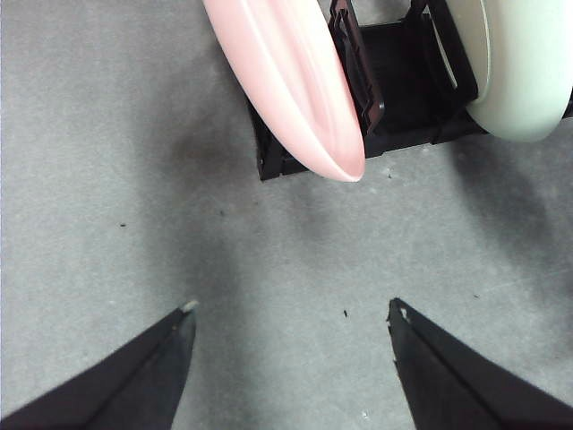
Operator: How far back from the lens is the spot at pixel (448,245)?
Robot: Roughly 34.3 centimetres.
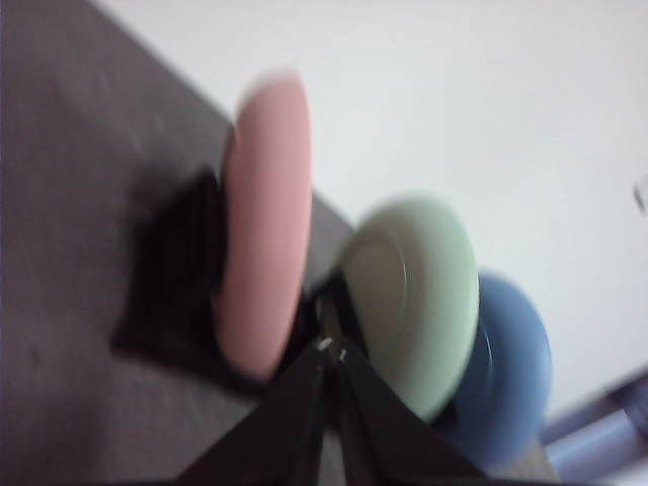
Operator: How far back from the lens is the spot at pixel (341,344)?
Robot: Roughly 11.9 centimetres.
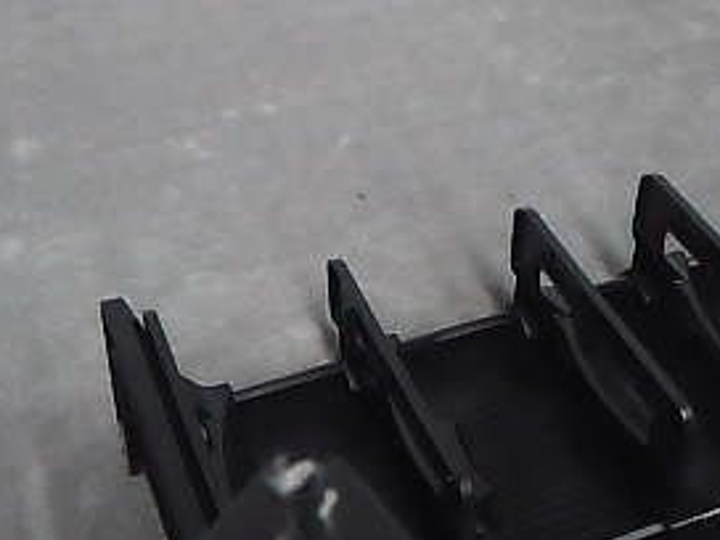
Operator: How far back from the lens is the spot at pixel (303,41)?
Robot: Roughly 64.5 centimetres.
